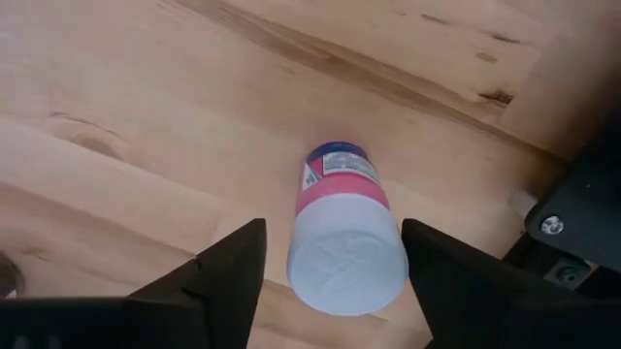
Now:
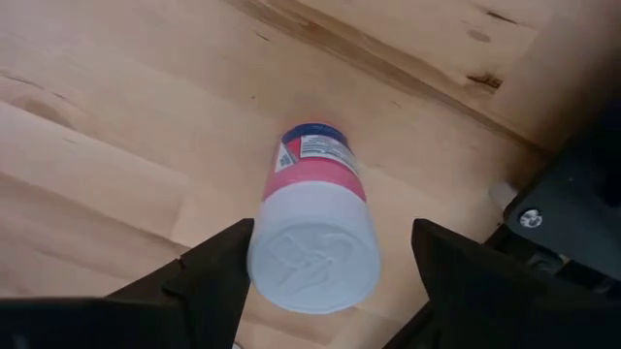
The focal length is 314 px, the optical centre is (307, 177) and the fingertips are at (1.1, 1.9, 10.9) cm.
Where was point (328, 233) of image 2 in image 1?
[357, 238]
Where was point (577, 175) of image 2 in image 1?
[594, 182]
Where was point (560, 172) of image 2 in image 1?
[577, 179]
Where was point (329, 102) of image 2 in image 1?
[349, 123]
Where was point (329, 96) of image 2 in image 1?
[349, 118]
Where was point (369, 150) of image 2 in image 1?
[390, 166]
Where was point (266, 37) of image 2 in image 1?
[290, 70]
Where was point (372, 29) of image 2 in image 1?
[386, 58]
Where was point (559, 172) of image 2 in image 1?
[576, 179]
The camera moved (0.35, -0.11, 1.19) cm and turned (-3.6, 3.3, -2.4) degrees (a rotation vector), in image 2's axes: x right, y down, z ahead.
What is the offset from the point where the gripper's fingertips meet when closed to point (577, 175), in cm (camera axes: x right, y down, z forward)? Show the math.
Match in image 1: (594, 182)
Lens distortion: small
Without the rotation = (594, 182) rotated by (3.6, -3.3, 2.4) degrees = (562, 174)
Disparity in x = 562 - 577 = -15 px
Pixels from centre = 562 - 307 = 255 px
Depth = (focal length · move right - pixels from centre · move ahead) / disparity = (314 · 0.35 - 255 · 1.19) / (-15) = (109.9 - 303.45) / (-15) = -193.55 / (-15) = 12.9 cm
Right of the camera ≈ 11.3 cm
Down from the camera ≈ 0.0 cm
From the fingertips = (right, down, depth) - fingertips = (11.3, 0.0, 12.9) - (1.1, 1.9, 10.9) = (10.2, -1.9, 2.0) cm
Between the fingers? no
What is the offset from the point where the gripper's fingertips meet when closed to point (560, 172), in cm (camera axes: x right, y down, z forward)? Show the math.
Match in image 1: (577, 179)
Lens distortion: small
Without the rotation = (577, 179) rotated by (3.6, -3.3, 2.4) degrees = (547, 170)
Disparity in x = 547 - 560 = -13 px
Pixels from centre = 547 - 307 = 240 px
Depth = (focal length · move right - pixels from centre · move ahead) / disparity = (314 · 0.35 - 240 · 1.19) / (-13) = (109.9 - 285.6) / (-13) = -175.7 / (-13) = 13.5 cm
Right of the camera = (x - centre x) · depth / focal length = (560 - 307) · 13.5 / 314 = 10.9 cm
Down from the camera = (y - centre y) · depth / focal length = (172 - 177) · 13.5 / 314 = -0.2 cm
From the fingertips = (right, down, depth) - fingertips = (10.9, -0.2, 13.5) - (1.1, 1.9, 10.9) = (9.8, -2.1, 2.6) cm
Between the fingers? no
